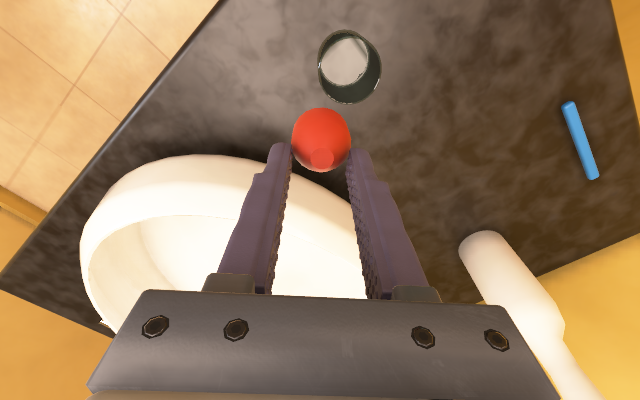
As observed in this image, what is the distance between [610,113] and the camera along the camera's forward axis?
44.8cm

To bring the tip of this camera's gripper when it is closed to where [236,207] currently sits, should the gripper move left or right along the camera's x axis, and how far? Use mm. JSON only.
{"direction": "left", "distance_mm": 104}

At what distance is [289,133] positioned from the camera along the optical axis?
0.463m

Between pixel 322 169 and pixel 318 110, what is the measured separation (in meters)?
0.035

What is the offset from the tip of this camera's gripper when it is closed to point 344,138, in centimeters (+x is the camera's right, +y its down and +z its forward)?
(1.3, -0.9, -1.4)

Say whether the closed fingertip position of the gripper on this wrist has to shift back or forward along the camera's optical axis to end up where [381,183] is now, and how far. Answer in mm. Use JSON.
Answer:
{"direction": "back", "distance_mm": 37}

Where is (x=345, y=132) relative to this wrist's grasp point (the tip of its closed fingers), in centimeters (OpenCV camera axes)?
(1.4, -1.3, -1.2)

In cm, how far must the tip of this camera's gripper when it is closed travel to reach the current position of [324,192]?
27.3

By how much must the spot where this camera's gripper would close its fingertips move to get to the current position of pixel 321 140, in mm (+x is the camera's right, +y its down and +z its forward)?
(1, -6, -22)

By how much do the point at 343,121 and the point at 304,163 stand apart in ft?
0.110

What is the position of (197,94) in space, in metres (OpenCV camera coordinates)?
(-0.183, -0.157, 0.428)

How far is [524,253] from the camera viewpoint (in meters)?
0.617

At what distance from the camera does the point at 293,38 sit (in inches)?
15.27

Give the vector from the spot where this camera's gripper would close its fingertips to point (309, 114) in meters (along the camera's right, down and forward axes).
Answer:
(-0.006, -0.023, -0.009)

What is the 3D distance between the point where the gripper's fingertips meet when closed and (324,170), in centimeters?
1.6

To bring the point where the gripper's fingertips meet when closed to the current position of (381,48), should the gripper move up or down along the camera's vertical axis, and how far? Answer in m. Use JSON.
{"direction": "up", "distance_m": 0.185}

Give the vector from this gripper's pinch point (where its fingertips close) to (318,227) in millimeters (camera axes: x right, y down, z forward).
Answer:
(-2, 61, 221)

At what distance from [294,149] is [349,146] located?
0.031 m

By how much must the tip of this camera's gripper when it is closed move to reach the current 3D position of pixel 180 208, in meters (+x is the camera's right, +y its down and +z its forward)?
(-0.171, 0.034, 0.185)

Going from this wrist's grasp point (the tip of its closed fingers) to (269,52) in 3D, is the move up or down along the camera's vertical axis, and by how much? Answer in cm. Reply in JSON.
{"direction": "up", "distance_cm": 18.0}
